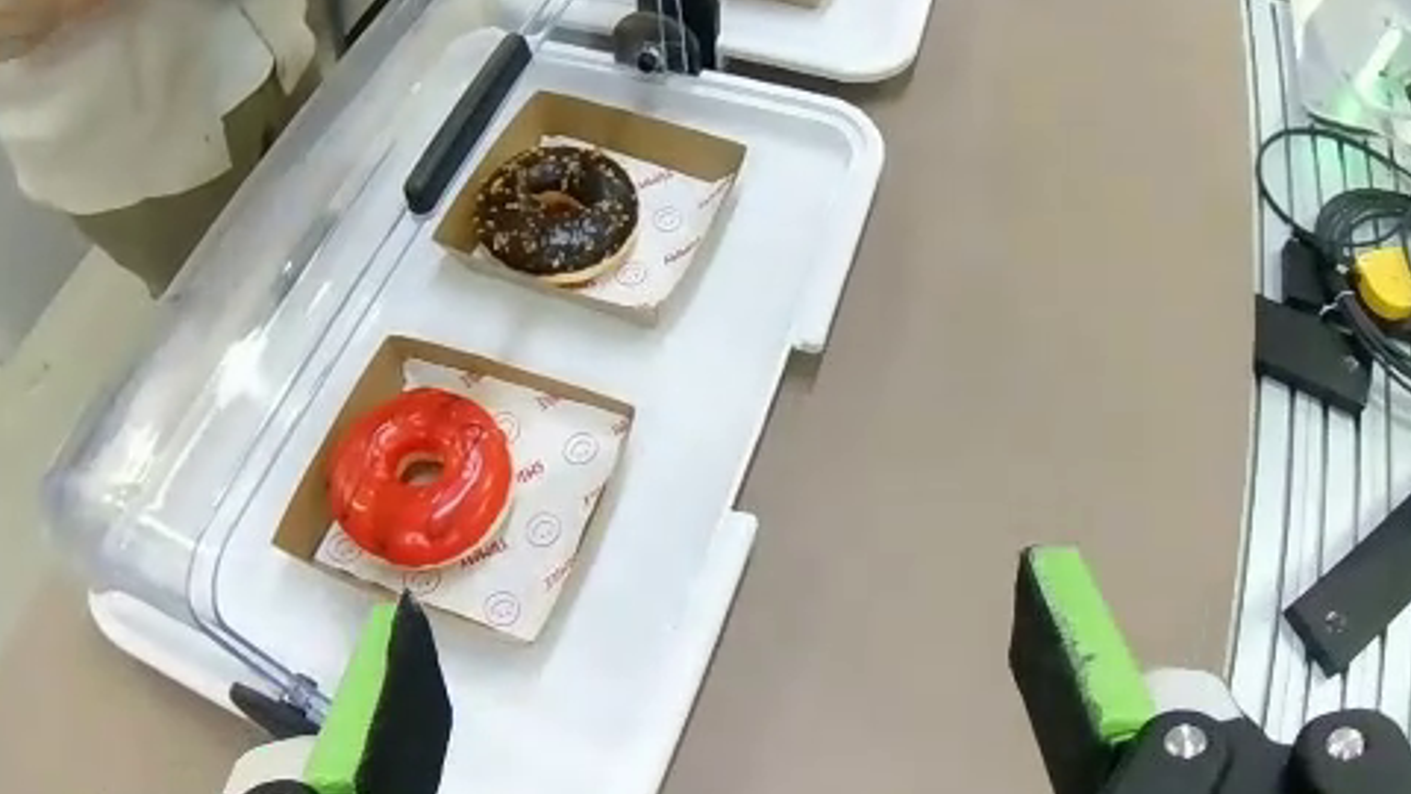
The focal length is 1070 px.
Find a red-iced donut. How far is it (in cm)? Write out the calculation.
Location: (418, 477)
Opposite edges: (338, 521), (503, 439)
Size in the image = √((503 - 338)² + (521 - 439)²) = 184 px
True size ≈ 9.0 cm
Depth = focal length × true size / size in the image = 1070 × 9.0 / 184 = 52.3 cm
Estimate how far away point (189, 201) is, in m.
0.880
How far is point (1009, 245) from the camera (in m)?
0.603
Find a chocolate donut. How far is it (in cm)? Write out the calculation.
Location: (557, 213)
Opposite edges: (474, 214), (636, 214)
Size in the image = 636 - 474 = 162 px
True size ≈ 9.1 cm
Depth = focal length × true size / size in the image = 1070 × 9.1 / 162 = 60.1 cm
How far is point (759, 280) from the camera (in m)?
0.592
